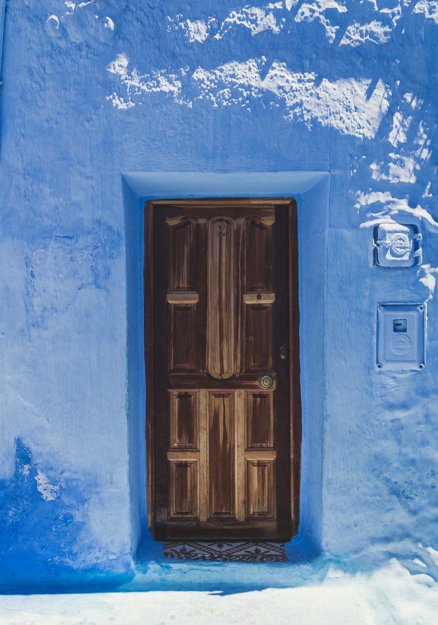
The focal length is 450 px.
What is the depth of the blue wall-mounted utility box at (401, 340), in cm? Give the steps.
Opposite edges: (401, 303), (401, 370)
Physical size ≈ 36.0 cm
Size in pixels = 370 − 303 = 67 px
Depth = focal length × physical size ÷ size in pixels = 450 × 36.0 ÷ 67 = 241.8 cm
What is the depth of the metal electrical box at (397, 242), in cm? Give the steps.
Opposite edges: (373, 249), (422, 249)
Physical size ≈ 26.1 cm
Size in pixels = 422 − 373 = 49 px
Depth = focal length × physical size ÷ size in pixels = 450 × 26.1 ÷ 49 = 239.7 cm
